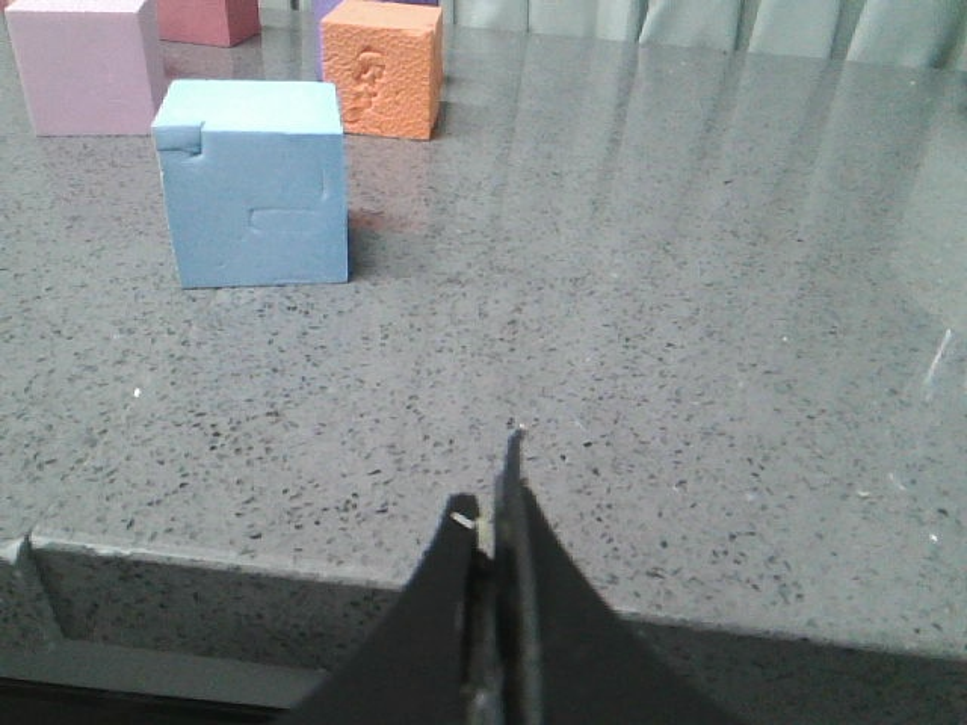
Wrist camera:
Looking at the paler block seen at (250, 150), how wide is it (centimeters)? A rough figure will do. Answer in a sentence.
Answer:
A gripper closing on the paler block seen at (250, 150) needs an opening of about 6 centimeters.
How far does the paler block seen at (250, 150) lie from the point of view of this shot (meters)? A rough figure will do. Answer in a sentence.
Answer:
The depth of the paler block seen at (250, 150) is 0.25 meters.
